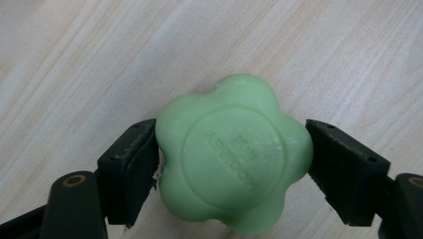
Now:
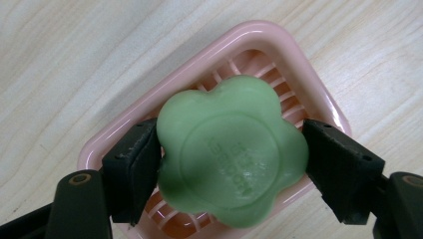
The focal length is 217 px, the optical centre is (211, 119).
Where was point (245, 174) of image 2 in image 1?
moved
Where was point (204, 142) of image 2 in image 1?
moved
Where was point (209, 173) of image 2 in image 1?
moved
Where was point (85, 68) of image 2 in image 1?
out of view
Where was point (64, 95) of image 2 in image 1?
out of view
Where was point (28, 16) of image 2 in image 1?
out of view
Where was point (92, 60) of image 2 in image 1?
out of view
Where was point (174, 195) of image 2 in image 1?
moved
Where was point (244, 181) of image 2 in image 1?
moved
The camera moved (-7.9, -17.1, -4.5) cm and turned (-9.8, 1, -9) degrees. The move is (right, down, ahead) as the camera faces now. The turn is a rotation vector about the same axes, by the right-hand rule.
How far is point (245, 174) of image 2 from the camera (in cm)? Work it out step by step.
In image 1: it moved, so can't triangulate
Estimated depth ≈ 7.2 cm
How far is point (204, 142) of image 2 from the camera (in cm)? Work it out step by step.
In image 1: it moved, so can't triangulate
Estimated depth ≈ 7.1 cm
